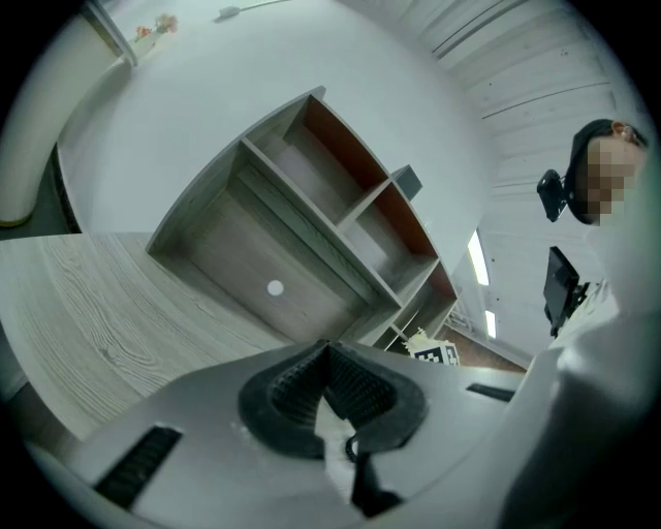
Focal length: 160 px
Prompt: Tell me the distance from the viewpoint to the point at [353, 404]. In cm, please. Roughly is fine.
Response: 8 cm.

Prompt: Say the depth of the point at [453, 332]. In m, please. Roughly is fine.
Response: 4.36 m.

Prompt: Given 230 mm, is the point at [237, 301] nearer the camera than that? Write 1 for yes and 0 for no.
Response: 0

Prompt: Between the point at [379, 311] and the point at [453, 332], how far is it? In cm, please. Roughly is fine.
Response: 610 cm.

